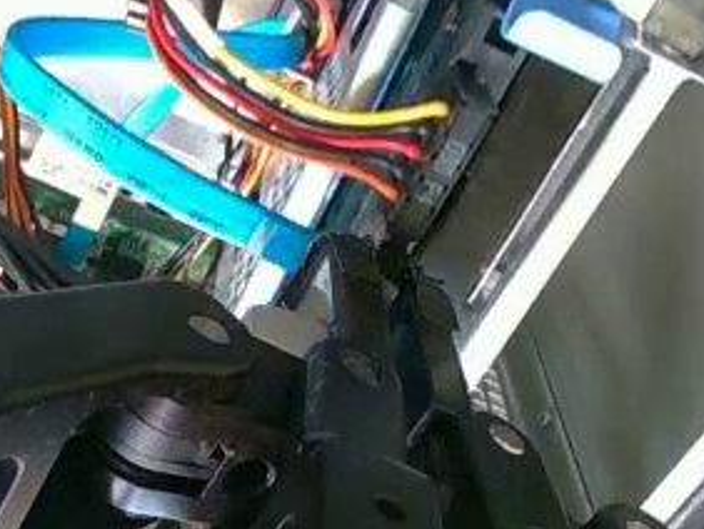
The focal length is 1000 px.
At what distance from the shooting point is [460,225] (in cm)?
16.5

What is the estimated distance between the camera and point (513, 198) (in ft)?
0.536

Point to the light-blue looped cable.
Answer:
(118, 135)

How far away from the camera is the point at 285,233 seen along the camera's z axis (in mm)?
165

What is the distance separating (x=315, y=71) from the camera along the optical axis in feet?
0.701

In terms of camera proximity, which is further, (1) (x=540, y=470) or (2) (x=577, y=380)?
(2) (x=577, y=380)

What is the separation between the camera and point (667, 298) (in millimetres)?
243

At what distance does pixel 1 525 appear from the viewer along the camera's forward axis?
0.296 feet

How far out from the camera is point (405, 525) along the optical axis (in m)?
0.088

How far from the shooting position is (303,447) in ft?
0.329

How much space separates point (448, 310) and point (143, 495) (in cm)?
6.4

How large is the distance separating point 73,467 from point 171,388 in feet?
0.044

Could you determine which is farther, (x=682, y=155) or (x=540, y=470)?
(x=682, y=155)

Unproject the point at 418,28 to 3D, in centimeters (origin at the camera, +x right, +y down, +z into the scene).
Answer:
(1.0, -3.6, 15.9)

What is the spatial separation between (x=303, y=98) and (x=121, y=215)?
17.8 cm

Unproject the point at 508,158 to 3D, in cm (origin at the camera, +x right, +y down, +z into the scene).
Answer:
(2.4, -1.6, 16.0)

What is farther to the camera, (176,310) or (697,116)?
(697,116)

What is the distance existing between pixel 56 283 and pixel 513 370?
13.5 cm
